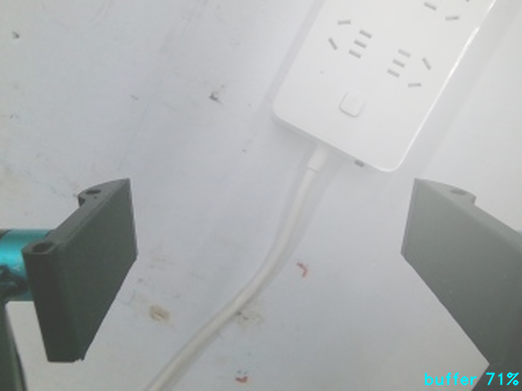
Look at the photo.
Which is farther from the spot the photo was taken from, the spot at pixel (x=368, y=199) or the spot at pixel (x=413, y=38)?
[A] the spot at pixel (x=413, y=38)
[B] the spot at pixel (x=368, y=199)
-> [B] the spot at pixel (x=368, y=199)
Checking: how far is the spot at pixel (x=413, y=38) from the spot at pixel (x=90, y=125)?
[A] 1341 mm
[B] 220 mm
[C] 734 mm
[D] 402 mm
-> [B] 220 mm
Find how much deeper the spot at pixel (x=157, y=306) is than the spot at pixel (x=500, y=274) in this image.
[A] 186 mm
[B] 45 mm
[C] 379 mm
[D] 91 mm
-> [A] 186 mm
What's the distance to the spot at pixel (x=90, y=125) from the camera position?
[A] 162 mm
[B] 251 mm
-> [B] 251 mm
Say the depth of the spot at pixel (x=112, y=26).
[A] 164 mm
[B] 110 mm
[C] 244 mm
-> [C] 244 mm
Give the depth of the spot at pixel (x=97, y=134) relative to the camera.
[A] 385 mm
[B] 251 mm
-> [B] 251 mm
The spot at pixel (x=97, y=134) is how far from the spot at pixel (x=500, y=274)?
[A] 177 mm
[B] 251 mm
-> [B] 251 mm
